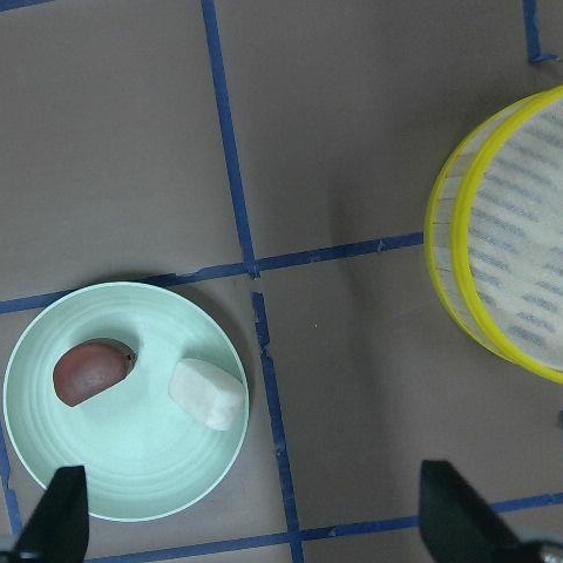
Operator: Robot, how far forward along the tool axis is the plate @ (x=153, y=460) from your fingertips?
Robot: 30.1cm
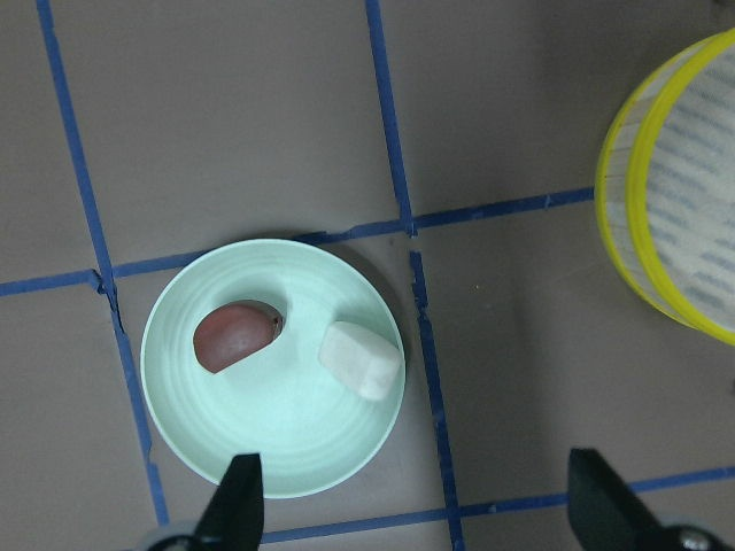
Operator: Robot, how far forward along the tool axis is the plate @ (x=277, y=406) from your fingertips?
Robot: 26.1cm
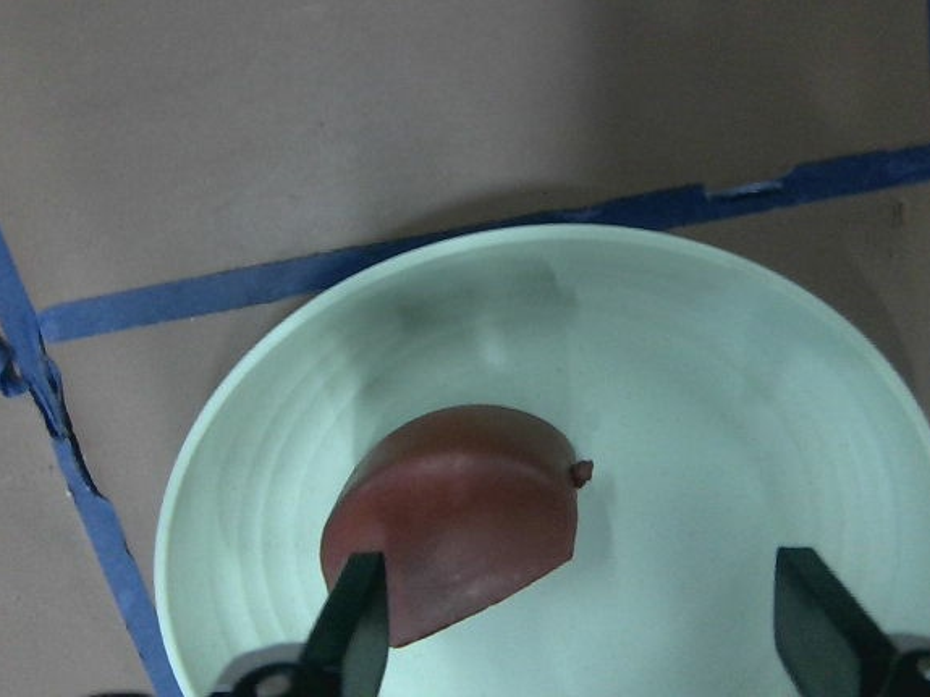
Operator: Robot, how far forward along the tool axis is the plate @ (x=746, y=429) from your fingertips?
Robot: 4.1cm
